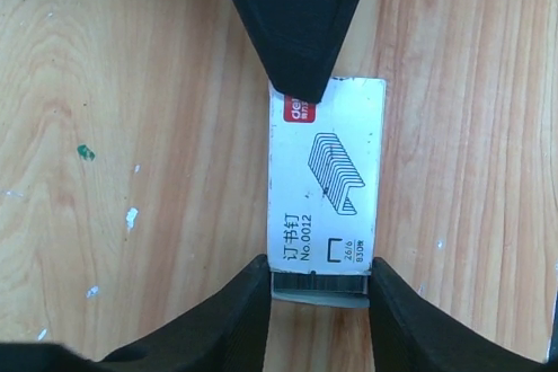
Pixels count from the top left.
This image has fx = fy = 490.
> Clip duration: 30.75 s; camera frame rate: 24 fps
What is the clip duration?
The clip duration is 30.75 s.
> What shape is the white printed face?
The white printed face is a rectangle.
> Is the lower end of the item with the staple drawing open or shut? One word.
Open
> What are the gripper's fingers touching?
The black fingers are touching the lower end of a small white staple box.
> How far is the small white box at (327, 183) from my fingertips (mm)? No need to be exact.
Close to 29 millimetres.
